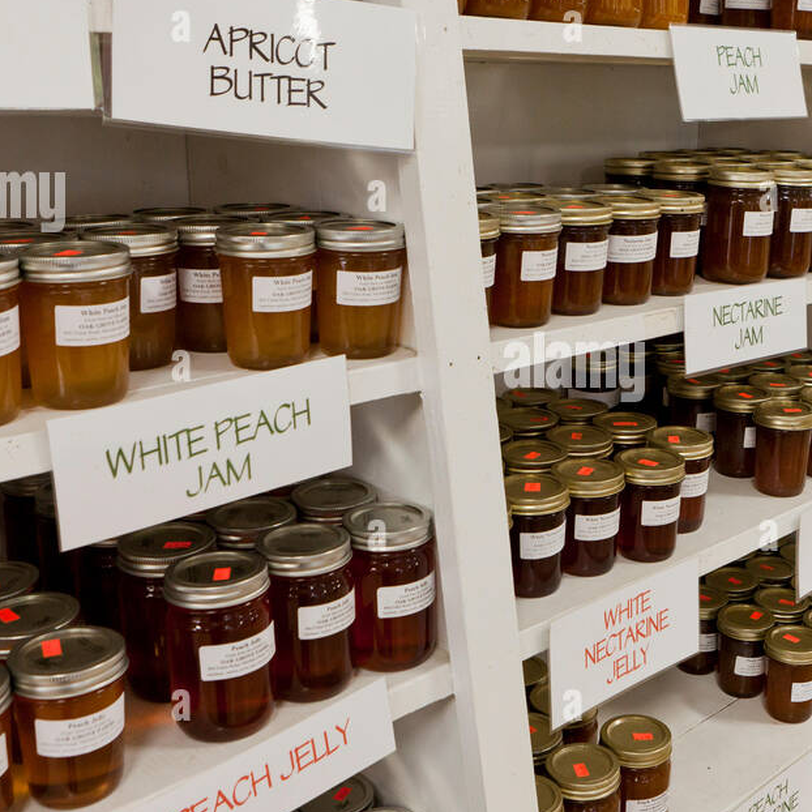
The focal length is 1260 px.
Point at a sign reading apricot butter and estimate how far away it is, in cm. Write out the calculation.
Location: (259, 59)
Endpoints: (114, 31), (411, 90)
Apparent size = sqrt((411 - 114)^2 + (90 - 31)^2) = 303 px
Real size ≈ 16.9 cm
Distance = focal length * real size / apparent size = 1260 * 16.9 / 303 = 70.3 cm
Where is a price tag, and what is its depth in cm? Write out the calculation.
Location: (196, 447)
Endpoints: (58, 487), (349, 402)
Apparent size = sqrt((349 - 58)^2 + (487 - 402)^2) = 303 px
Real size ≈ 17.1 cm
Distance = focal length * real size / apparent size = 1260 * 17.1 / 303 = 71.1 cm
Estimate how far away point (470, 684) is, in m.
0.85
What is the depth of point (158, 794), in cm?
71.6
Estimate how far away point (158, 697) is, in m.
0.80
